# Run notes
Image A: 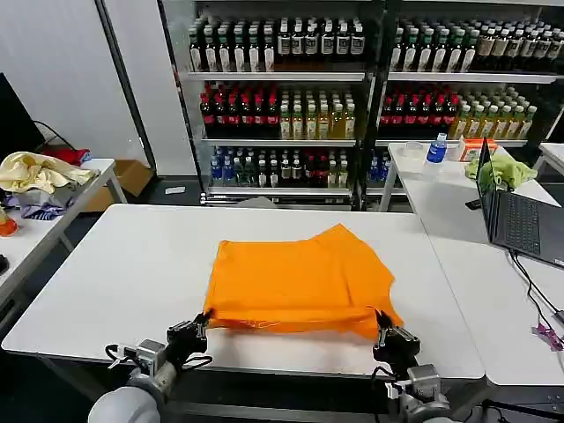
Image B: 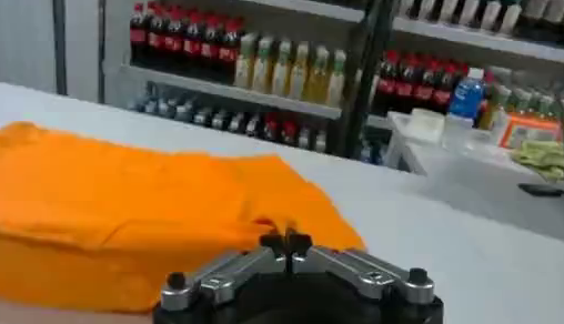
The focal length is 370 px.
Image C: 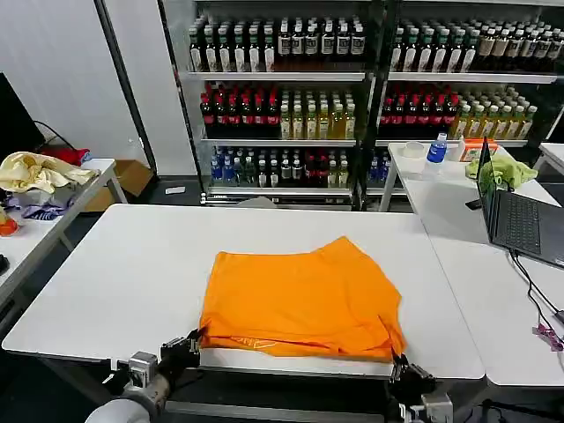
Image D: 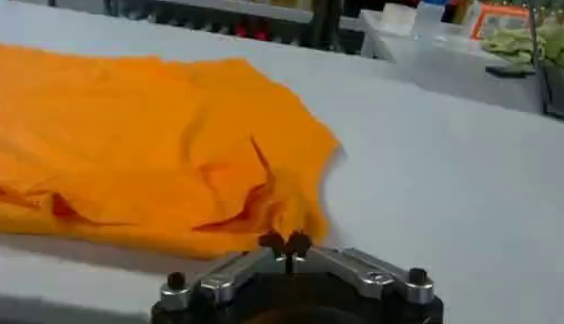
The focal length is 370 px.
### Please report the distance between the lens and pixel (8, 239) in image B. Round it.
Around 33 cm.

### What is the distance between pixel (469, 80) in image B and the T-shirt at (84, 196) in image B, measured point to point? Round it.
Around 85 cm.

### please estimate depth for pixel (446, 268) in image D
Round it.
Around 27 cm.

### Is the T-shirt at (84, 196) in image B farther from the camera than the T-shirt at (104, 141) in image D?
Yes.

